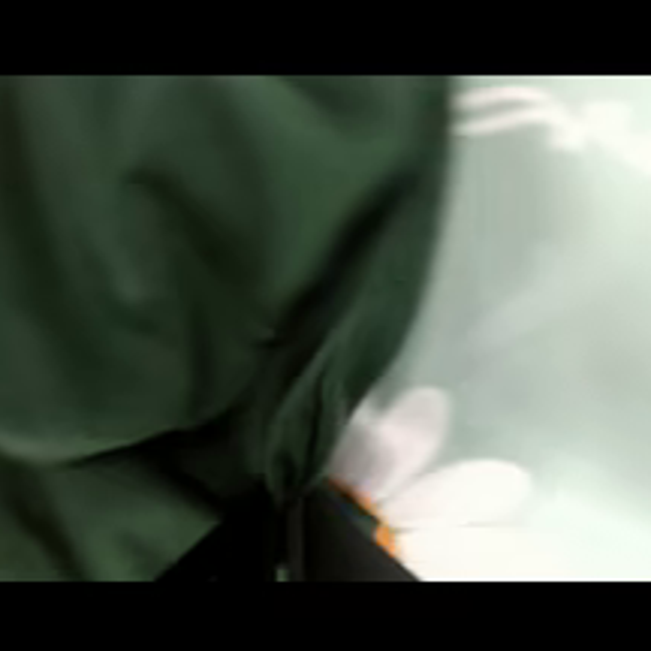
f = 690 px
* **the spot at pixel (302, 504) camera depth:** 17.3 cm
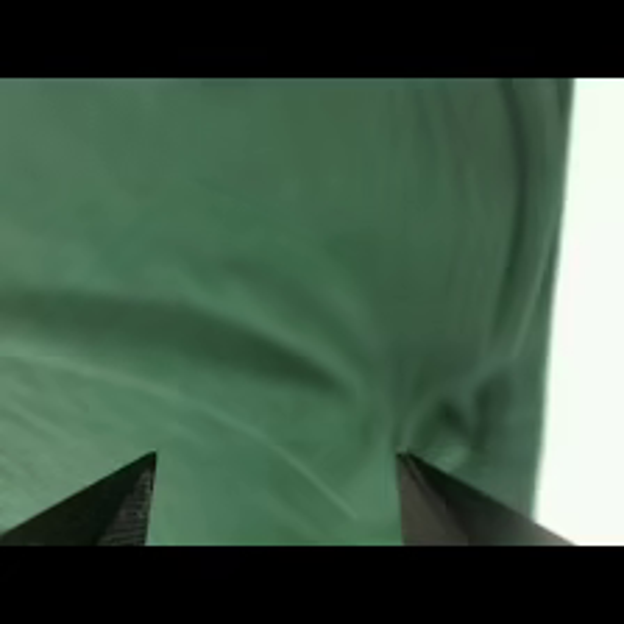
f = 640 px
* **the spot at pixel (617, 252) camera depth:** 17.0 cm
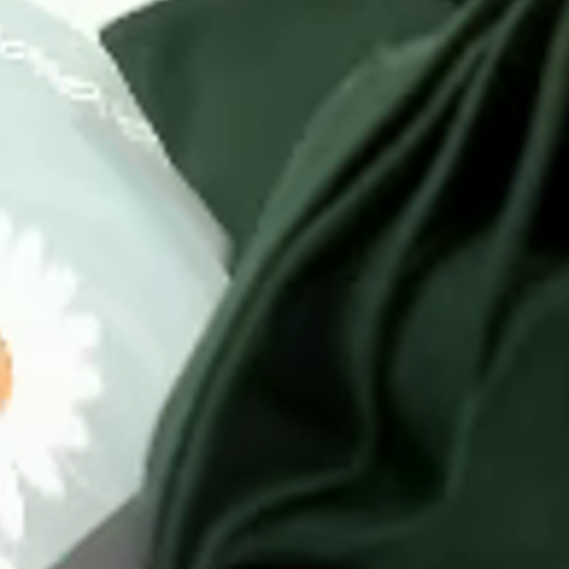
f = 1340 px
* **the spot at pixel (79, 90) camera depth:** 50.3 cm
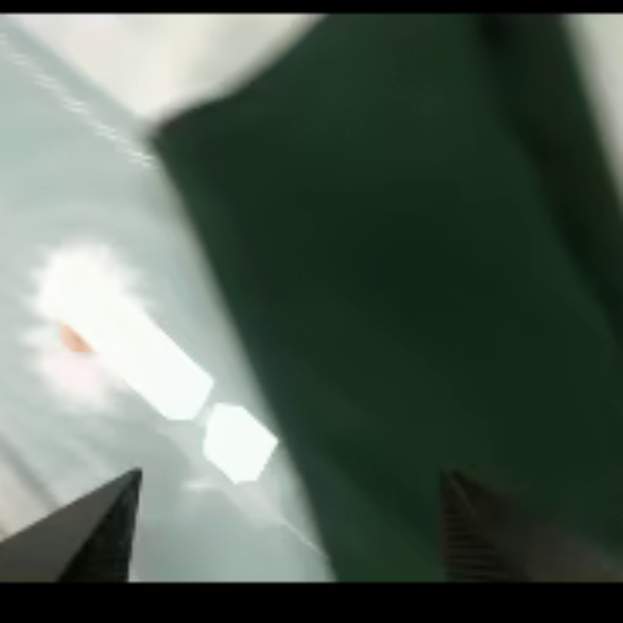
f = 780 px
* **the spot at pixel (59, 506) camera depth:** 56.4 cm
